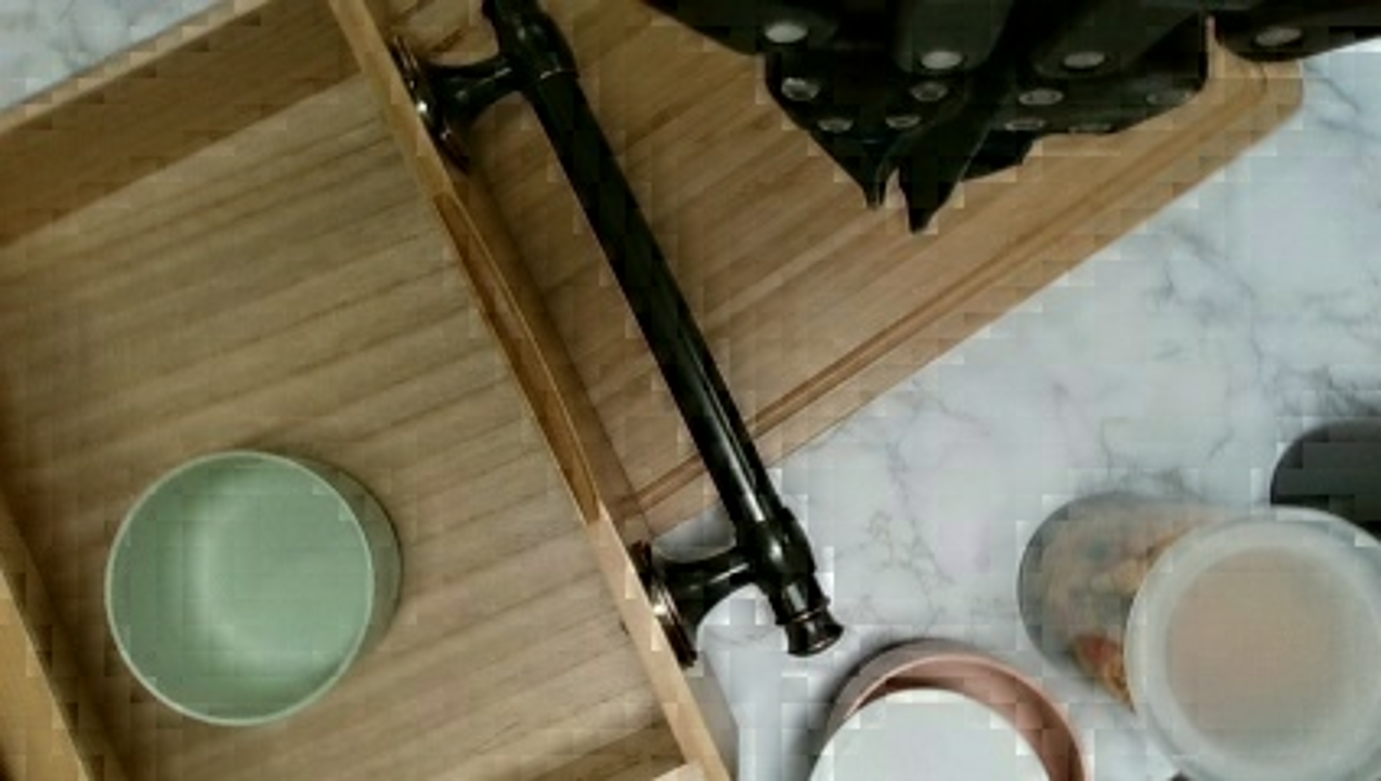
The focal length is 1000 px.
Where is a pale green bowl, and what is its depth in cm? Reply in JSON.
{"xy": [252, 574], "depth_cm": 46.0}
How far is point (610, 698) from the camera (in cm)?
45.6
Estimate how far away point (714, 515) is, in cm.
47.7
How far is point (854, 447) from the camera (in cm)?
49.4
